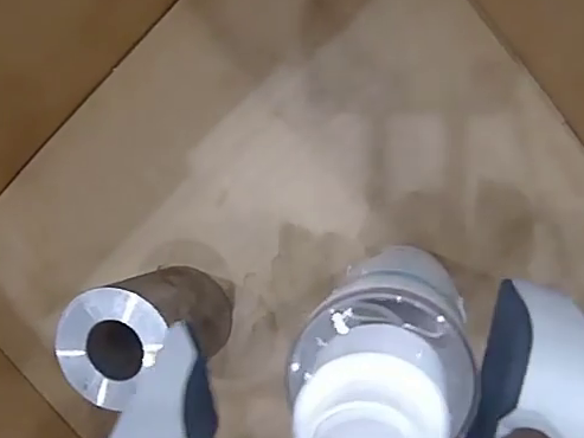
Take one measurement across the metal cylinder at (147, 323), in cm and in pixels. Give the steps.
True span ≈ 5.7 cm
Edge pixels: (64, 374), (217, 282)
Span in pixels = √((217 - 64)² + (374 - 282)²) = 179 px
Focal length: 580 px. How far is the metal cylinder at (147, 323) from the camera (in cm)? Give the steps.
Depth = focal length · true span / span in pixels = 580 · 5.7 / 179 = 18.5 cm
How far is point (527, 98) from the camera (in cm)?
18.7
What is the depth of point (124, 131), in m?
0.203
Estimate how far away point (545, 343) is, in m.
0.099
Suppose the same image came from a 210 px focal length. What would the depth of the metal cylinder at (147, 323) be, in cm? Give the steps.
Depth = focal length · true span / span in pixels = 210 · 5.7 / 179 = 6.7 cm
